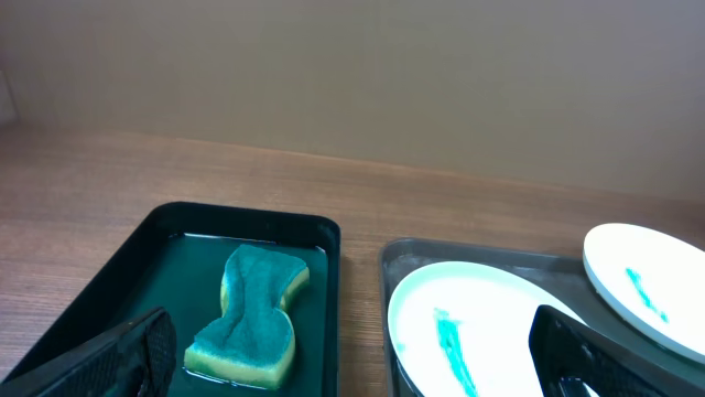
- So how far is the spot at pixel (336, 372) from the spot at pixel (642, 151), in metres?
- Just about 0.666 m.
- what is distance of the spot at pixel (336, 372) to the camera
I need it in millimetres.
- About 241 mm.
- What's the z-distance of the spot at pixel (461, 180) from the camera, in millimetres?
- Around 610 mm.
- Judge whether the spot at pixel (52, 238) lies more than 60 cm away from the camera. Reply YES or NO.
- NO
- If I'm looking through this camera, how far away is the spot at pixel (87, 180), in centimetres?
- That's 45.2 cm.
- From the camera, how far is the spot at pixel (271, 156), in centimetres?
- About 59.1 cm.
